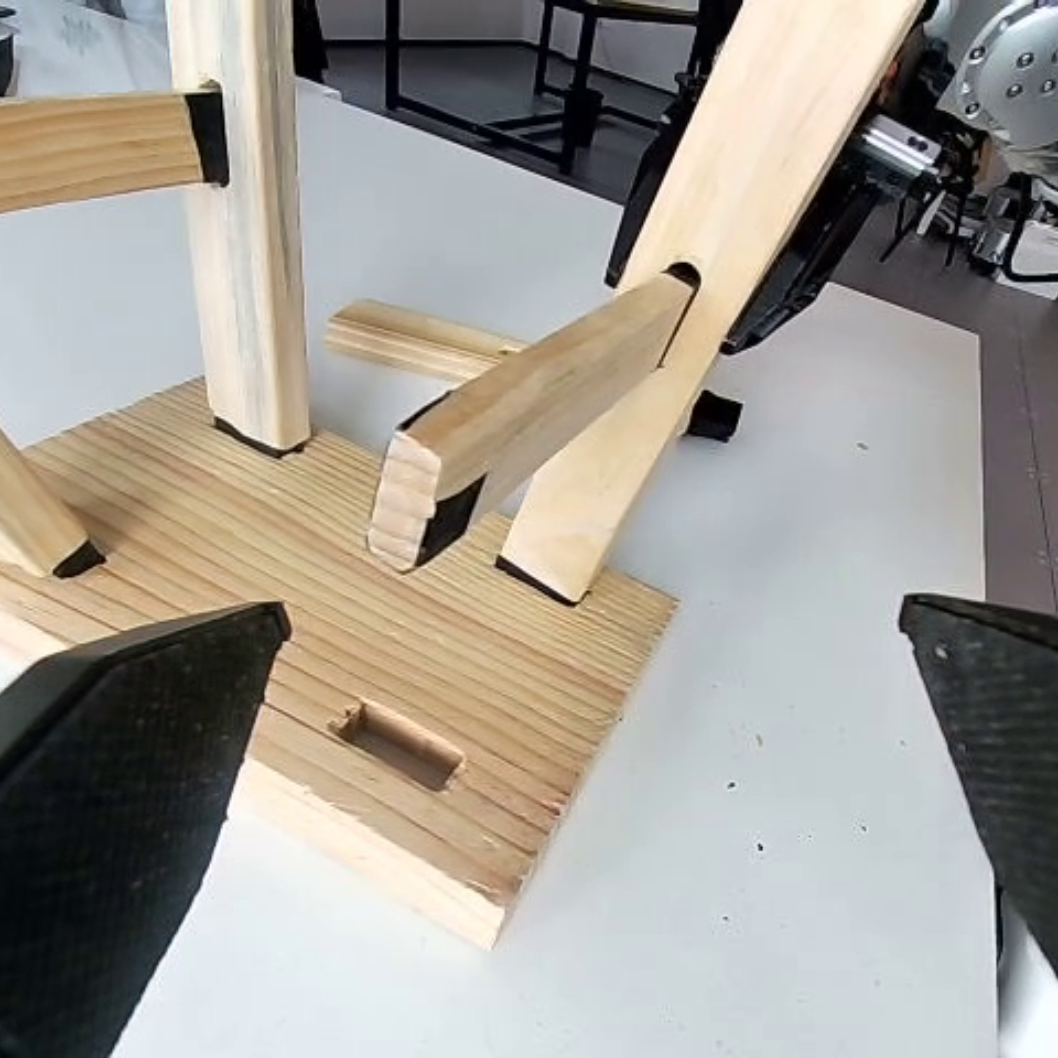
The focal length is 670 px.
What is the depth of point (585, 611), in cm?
24.1
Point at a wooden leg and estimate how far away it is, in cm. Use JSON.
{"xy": [230, 42], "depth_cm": 19.0}
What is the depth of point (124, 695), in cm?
6.6
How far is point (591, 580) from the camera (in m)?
0.245
